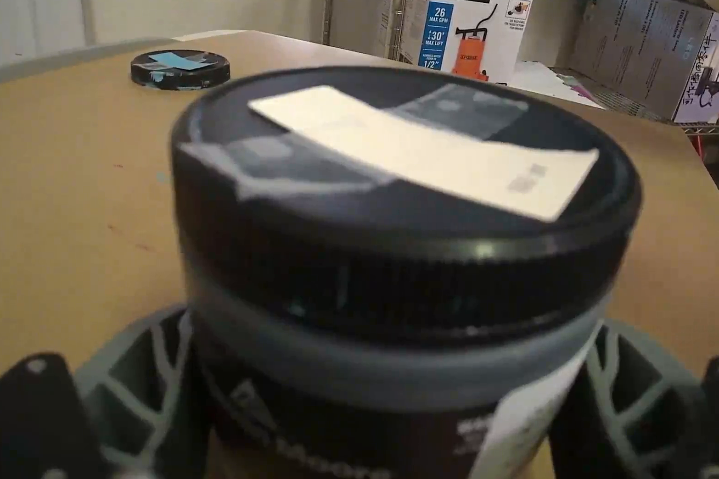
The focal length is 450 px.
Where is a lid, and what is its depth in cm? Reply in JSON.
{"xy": [340, 246], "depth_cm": 4.6}
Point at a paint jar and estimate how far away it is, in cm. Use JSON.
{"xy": [393, 335], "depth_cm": 4.9}
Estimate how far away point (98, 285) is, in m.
0.13
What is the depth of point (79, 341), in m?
0.11
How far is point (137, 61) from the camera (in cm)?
31.0
